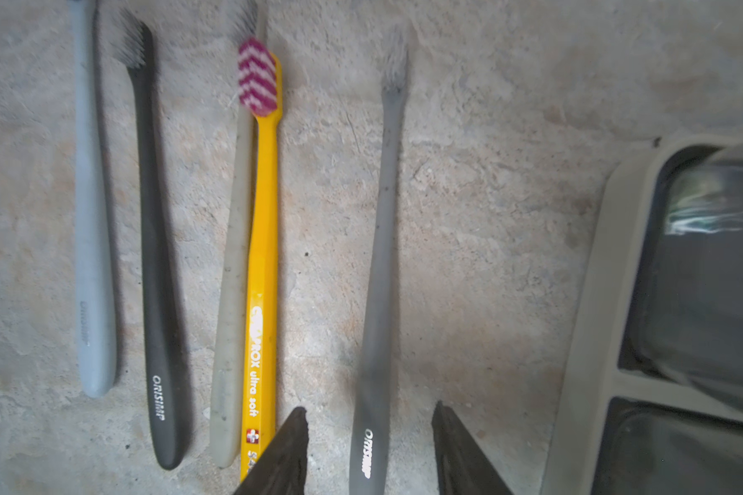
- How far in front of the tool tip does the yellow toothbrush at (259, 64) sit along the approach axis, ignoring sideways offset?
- About 6.5 centimeters.
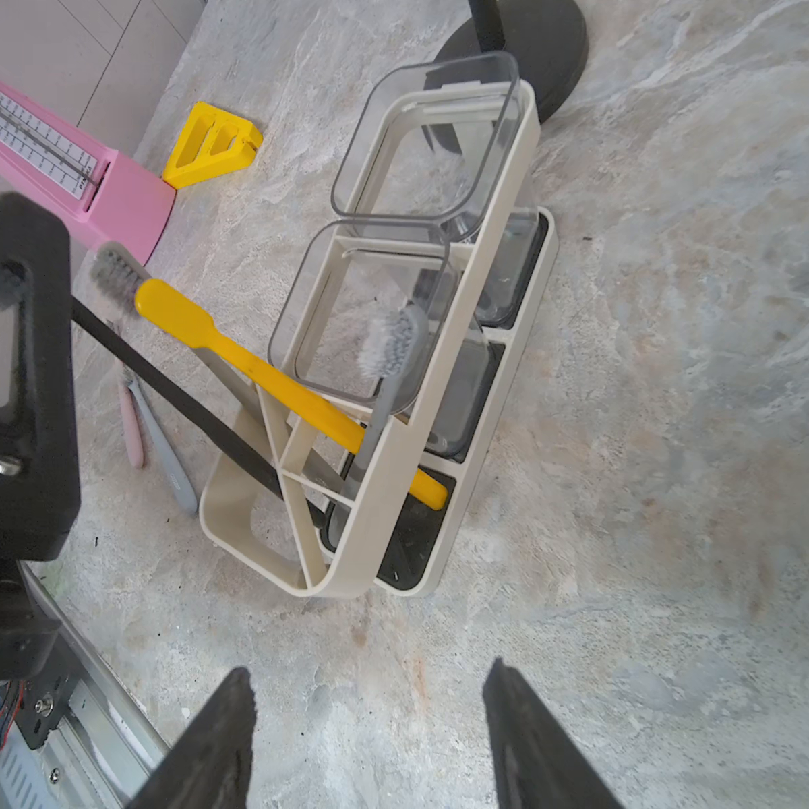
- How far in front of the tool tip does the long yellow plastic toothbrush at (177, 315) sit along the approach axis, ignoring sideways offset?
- About 8.4 centimeters.
